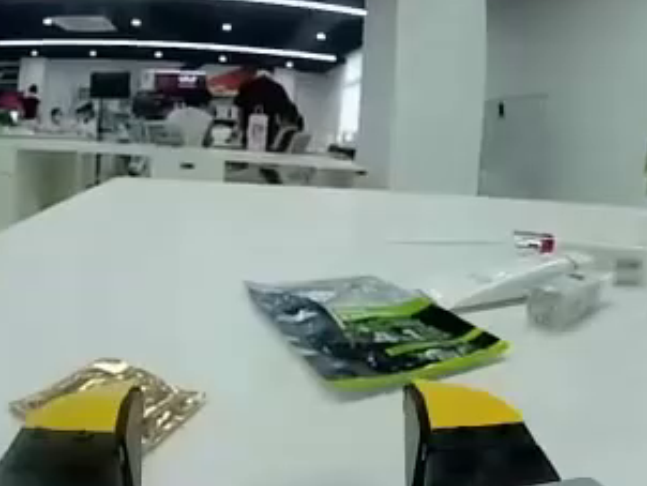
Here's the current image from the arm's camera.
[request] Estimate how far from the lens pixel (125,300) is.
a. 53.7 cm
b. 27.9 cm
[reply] b.
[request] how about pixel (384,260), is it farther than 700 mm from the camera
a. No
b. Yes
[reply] a.
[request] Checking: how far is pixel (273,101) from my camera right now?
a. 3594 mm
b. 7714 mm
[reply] a.
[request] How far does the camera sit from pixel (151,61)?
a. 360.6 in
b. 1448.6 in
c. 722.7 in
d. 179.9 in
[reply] d.
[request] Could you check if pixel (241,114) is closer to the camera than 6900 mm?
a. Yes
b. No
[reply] a.
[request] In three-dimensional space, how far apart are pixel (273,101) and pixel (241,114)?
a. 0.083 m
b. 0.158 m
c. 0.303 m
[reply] c.
